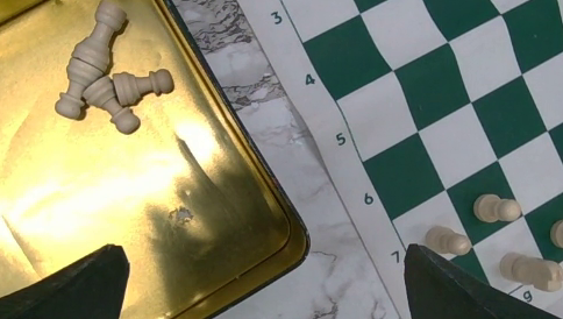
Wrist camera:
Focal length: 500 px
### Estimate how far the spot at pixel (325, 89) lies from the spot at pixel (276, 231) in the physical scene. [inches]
Around 3.2 in.

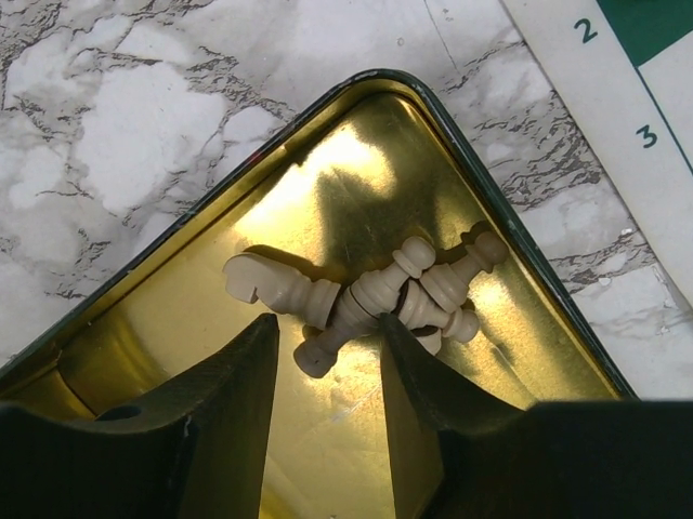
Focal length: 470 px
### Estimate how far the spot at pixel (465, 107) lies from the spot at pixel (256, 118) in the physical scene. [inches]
Around 2.7 in.

